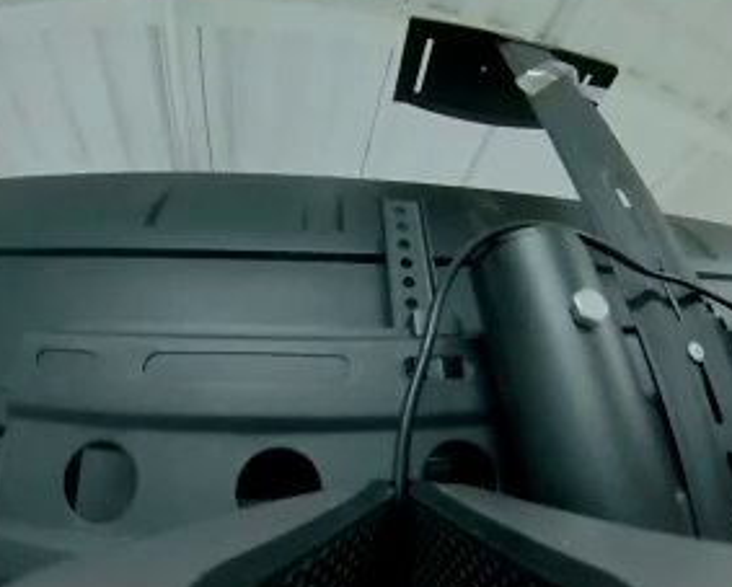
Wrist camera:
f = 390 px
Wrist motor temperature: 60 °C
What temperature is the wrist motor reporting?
The wrist motor is reporting 60 °C.
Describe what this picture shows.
A view looking up at dark metal panels with round holes, a thick cylindrical post, a flat bar with a black plate at its top, and a thin black cable, under a pale ceiling.
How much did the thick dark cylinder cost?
Can't tell from the photo.
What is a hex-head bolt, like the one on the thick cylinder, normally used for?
Fastening parts together.
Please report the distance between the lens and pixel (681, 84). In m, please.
1.4 m
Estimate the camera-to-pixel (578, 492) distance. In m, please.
0.1 m
